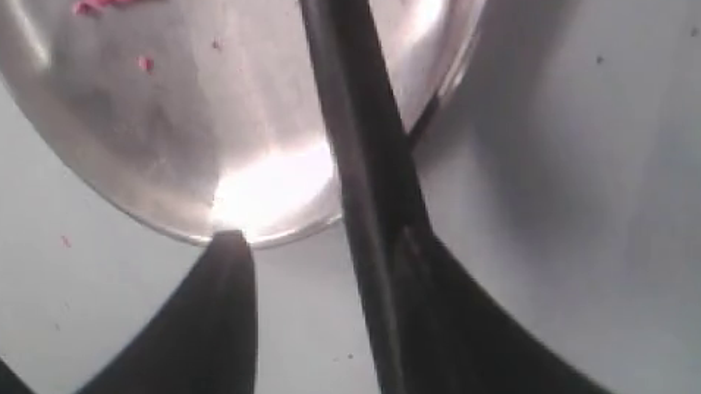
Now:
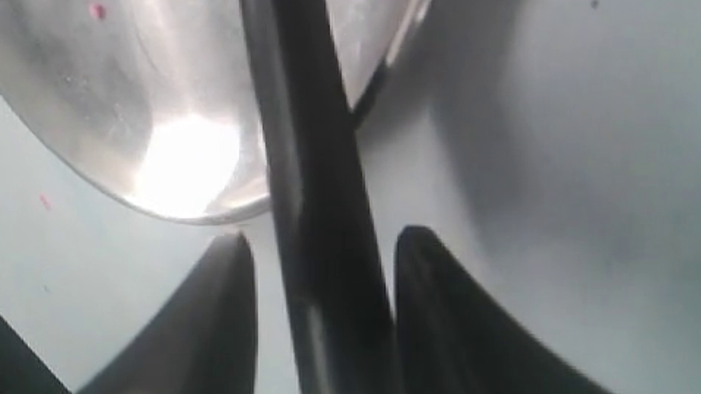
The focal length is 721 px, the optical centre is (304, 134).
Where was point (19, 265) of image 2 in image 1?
[30, 306]
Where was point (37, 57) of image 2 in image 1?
[80, 105]
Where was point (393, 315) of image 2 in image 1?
on the gripper
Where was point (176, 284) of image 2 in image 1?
on the gripper
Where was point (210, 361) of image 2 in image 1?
on the gripper
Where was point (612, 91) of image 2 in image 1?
[614, 129]
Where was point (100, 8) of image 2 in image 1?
[149, 62]
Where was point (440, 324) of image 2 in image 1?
on the gripper
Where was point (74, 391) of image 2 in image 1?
on the gripper
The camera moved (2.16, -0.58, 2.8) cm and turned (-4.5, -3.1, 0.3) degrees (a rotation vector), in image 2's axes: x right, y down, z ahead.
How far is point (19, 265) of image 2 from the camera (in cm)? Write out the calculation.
In image 1: (30, 306)
Lens distortion: small
With the camera's turn undone = (30, 306) rotated by (4.5, 3.1, -0.3) degrees = (78, 246)
Shift in x = 78 - 19 = 59 px
Pixels from centre = 78 - 304 = -226 px
Depth = (focal length × move right - pixels from centre × move ahead) / shift = (721 × 2.16 - (-226) × 2.8) / 59 = (1557.36 - (-632.8)) / 59 = 2190.16 / 59 = 37.1 cm
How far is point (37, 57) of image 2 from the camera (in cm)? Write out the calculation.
In image 1: (80, 105)
Lens distortion: small
With the camera's turn undone = (80, 105) rotated by (4.5, 3.1, -0.3) degrees = (121, 50)
Shift in x = 121 - 37 = 84 px
Pixels from centre = 121 - 304 = -183 px
Depth = (focal length × move right - pixels from centre × move ahead) / shift = (721 × 2.16 - (-183) × 2.8) / 84 = (1557.36 - (-512.4)) / 84 = 2069.76 / 84 = 24.6 cm
